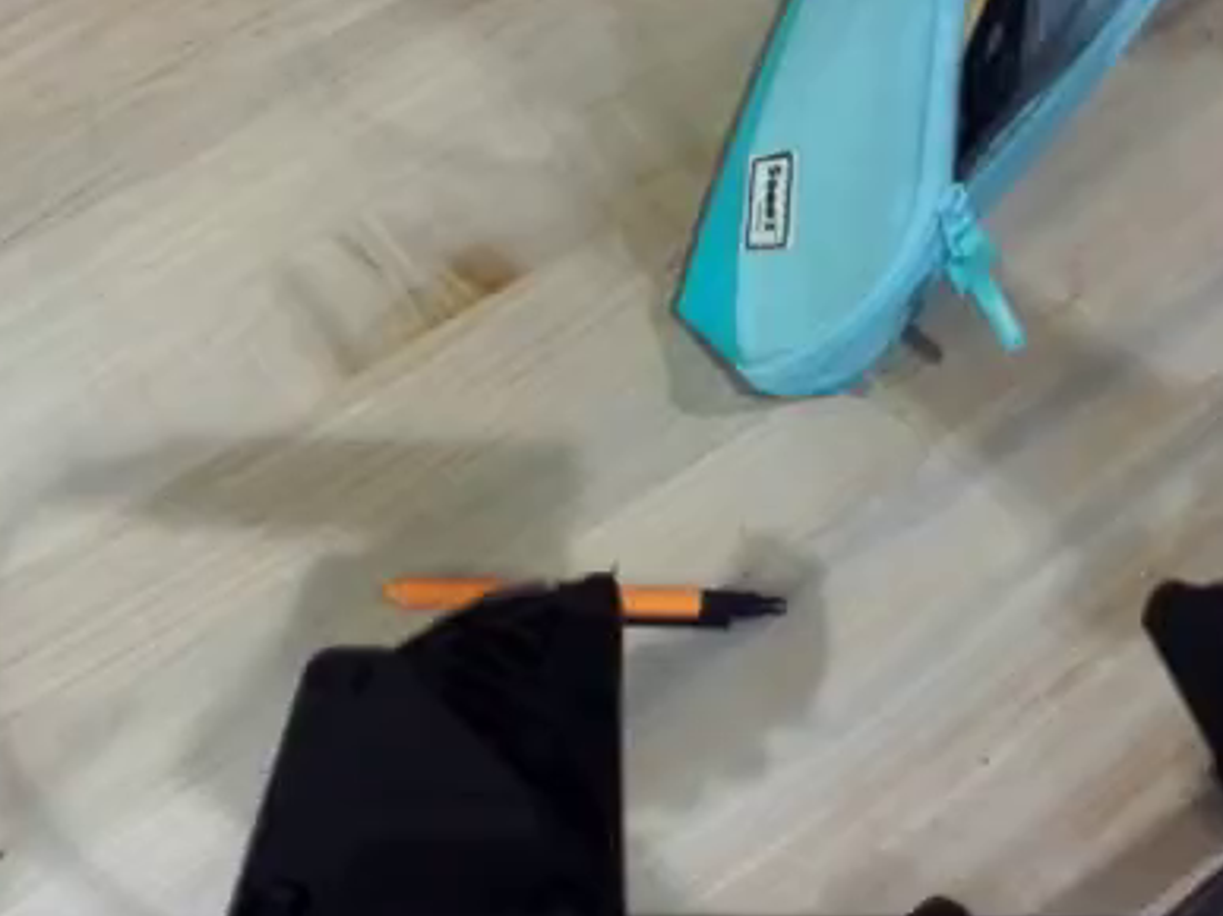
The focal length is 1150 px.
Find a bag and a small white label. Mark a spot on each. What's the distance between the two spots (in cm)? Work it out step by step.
Bag: pixel (899, 124), depth: about 36.0 cm
Small white label: pixel (772, 172), depth: about 39.6 cm
Offset across the image: about 3.5 cm
Depth offset = 39.6 - 36.0 = 3.6 cm
Straight-line distance = sqrt(offset across the image^2 + depth offset^2) = sqrt(3.5^2 + 3.6^2) = 5.0 cm
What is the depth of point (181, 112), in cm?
39.1
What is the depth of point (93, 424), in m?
0.383
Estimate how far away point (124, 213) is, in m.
0.387
